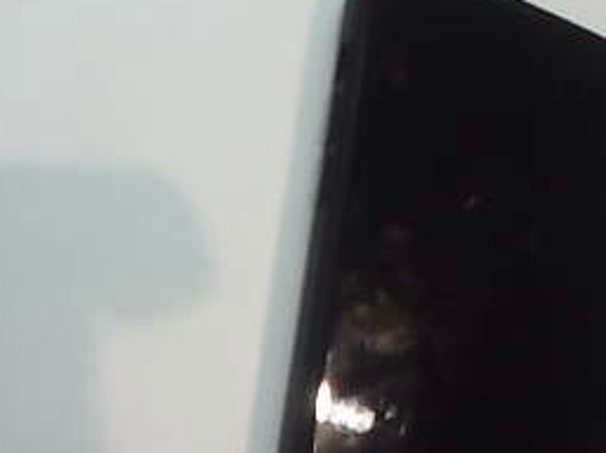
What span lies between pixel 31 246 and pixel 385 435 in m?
0.070

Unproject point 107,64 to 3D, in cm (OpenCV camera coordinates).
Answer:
(-3.7, -3.1, 21.0)

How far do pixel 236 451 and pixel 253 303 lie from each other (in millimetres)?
27

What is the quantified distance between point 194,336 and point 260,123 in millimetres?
46

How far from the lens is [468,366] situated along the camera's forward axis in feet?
0.689

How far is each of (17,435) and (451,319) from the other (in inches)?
3.17

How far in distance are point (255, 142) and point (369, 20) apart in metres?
0.037

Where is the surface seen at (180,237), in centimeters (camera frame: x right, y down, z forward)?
(-2.2, 0.2, 20.5)

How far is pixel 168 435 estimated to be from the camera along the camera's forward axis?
0.631 ft

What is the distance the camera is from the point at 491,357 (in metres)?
0.213

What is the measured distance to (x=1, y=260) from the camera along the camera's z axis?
0.190 metres

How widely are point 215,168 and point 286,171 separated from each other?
0.049 ft

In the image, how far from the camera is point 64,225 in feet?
0.646

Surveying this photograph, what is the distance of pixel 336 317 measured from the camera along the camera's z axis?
202 millimetres

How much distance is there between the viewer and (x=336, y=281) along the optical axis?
0.669 ft

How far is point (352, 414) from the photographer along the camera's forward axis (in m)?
0.197

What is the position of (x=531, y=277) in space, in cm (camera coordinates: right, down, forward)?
(4.8, 1.1, 22.4)

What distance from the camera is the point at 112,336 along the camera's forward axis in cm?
19.4

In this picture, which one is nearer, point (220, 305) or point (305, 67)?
point (220, 305)
